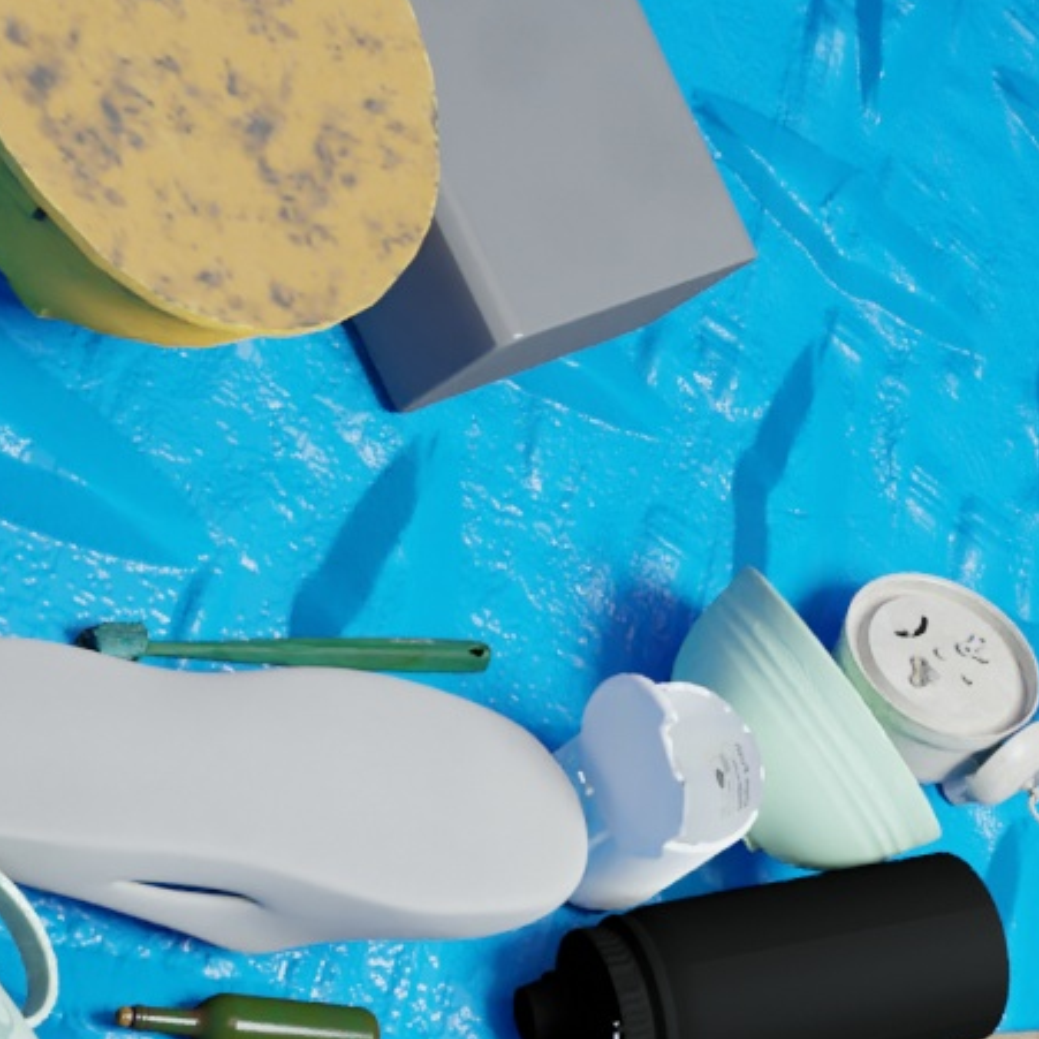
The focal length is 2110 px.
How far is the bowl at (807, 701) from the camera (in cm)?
95.4
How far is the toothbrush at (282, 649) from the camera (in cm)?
85.6
